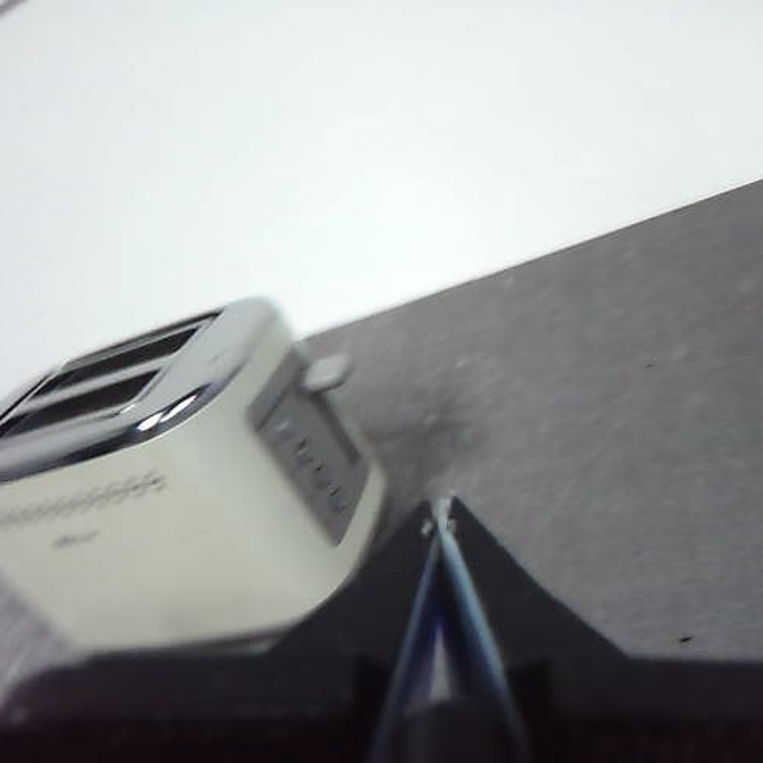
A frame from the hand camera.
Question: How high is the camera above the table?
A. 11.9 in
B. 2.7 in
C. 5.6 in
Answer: A

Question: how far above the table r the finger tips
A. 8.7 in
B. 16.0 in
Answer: A

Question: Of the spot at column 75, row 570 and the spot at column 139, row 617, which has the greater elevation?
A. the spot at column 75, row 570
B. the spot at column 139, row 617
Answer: A

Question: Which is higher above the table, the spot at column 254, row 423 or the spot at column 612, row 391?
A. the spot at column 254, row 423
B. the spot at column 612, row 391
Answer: A

